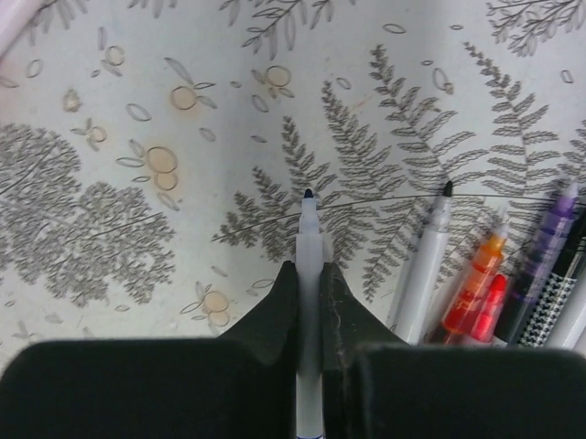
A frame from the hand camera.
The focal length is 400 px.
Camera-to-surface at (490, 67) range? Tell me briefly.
The surface at (490, 67) sits about 0.124 meters away.
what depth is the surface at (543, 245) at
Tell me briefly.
0.133 meters.
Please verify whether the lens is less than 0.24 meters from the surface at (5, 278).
yes
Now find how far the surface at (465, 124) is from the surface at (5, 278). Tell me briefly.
It's about 0.192 meters.
